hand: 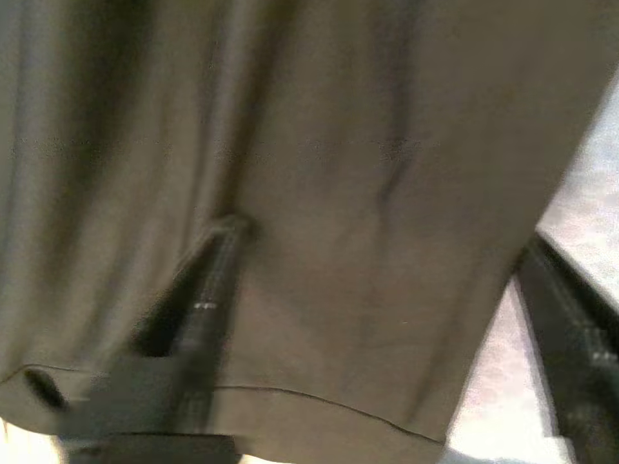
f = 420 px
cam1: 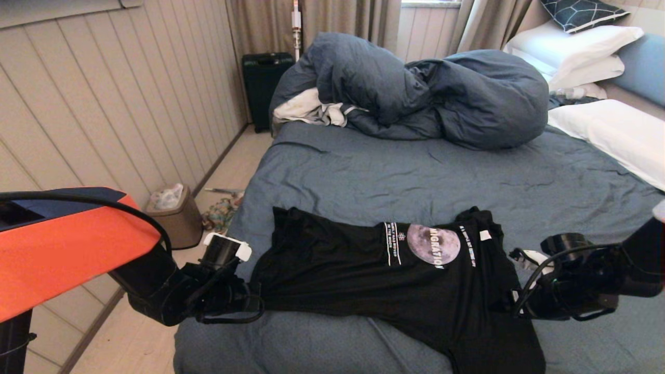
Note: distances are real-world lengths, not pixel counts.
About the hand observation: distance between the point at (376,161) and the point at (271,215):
3 centimeters
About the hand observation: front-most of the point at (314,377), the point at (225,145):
the point at (225,145)
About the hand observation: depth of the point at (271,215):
12 centimeters
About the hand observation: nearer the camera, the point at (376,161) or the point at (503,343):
the point at (376,161)
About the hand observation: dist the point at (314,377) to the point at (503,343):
6 centimeters
